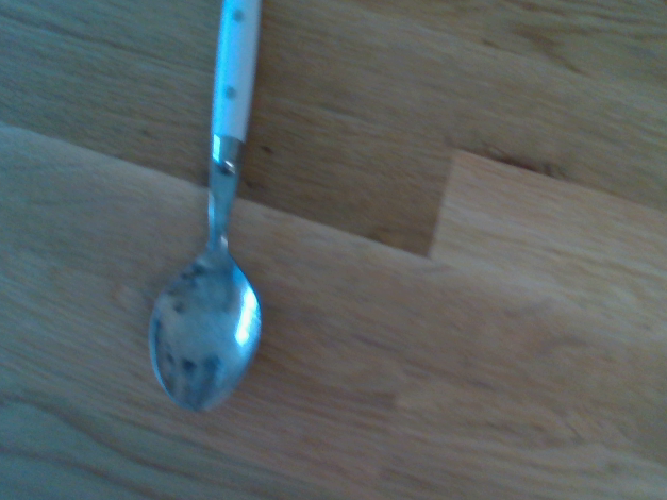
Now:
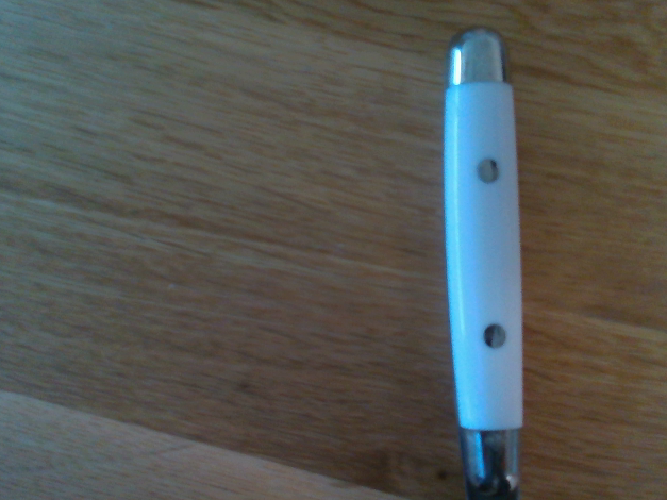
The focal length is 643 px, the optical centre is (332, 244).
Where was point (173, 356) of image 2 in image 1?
[108, 115]
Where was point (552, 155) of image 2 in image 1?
[309, 28]
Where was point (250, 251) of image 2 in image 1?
[152, 64]
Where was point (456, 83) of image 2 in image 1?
out of view
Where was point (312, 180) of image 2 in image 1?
[187, 30]
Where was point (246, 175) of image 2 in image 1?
[152, 25]
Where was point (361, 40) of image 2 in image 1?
out of view
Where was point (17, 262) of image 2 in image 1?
[26, 61]
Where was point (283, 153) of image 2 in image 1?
[173, 16]
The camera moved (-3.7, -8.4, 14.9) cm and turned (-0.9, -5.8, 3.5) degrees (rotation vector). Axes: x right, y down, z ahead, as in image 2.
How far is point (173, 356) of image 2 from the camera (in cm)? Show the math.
Match in image 1: (108, 115)
Lens distortion: small
Without the rotation = (108, 115) rotated by (0.9, 5.8, -3.5) degrees = (171, 120)
Shift in y = 120 - 356 = -236 px
Pixels from centre = 120 - 244 = -124 px
Depth = (focal length · move down - pixels from centre · move ahead) / shift = (643 · (-8.4) - (-124) · 14.9) / (-236) = (-5401.2 - (-1847.6)) / (-236) = -3553.6 / (-236) = 15.1 cm
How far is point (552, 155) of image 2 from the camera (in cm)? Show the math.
Match in image 1: (309, 28)
Lens distortion: small
Without the rotation = (309, 28) rotated by (0.9, 5.8, -3.5) degrees = (361, 16)
Shift in x = 361 - 552 = -191 px
Pixels from centre = 361 - 332 = 29 px
Depth = (focal length · move right - pixels from centre · move ahead) / shift = (643 · (-3.7) - 29 · 14.9) / (-191) = (-2379.1 - 432.1) / (-191) = -2811.2 / (-191) = 14.7 cm
